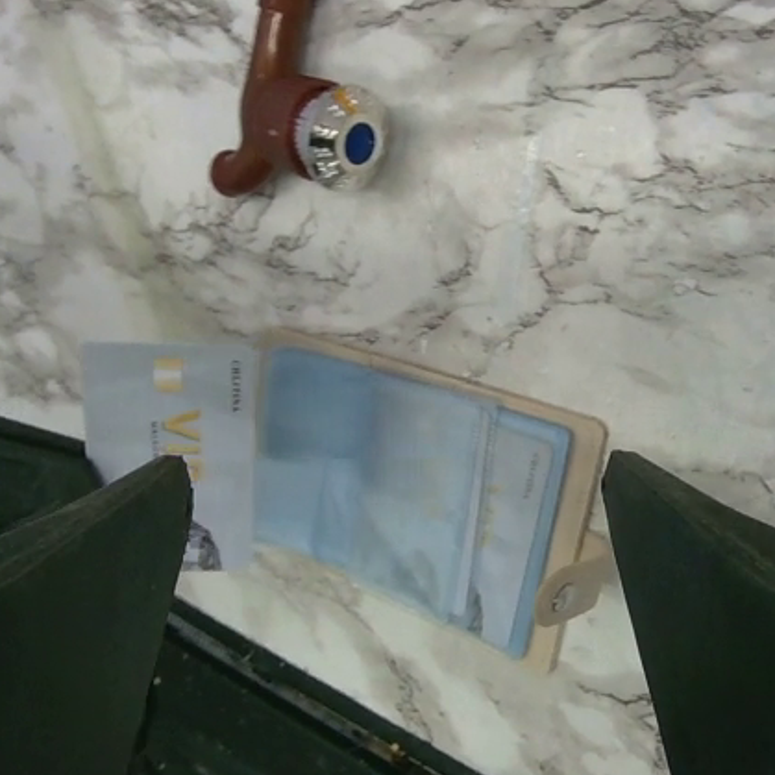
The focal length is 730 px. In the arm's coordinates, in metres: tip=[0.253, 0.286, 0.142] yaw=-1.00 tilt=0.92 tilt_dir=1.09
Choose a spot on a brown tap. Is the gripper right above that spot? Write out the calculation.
Brown tap: at (315, 128)
Where the gripper would land: (605, 395)
Offset right in the image ~ -0.091 m
Offset up in the image ~ 0.094 m
Image right, in the arm's axes = (cos(yaw), sin(yaw)) = (cos(-1.00), sin(-1.00)) = (0.540, -0.841)
Image up, in the arm's axes = (-sin(yaw), cos(yaw)) = (0.841, 0.540)
Move = offset right * image right + offset up * image up = -0.091 * (0.540, -0.841) + 0.094 * (0.841, 0.540) = (0.030, 0.127) m
Target = tip + move = (0.253, 0.286) + (0.030, 0.127) = (0.283, 0.413) m
Distance to move = sqrt(0.030**2 + 0.127**2) = 0.130 m
Lined up (within 0.02 m)? 0.130 >= 0.02, so no
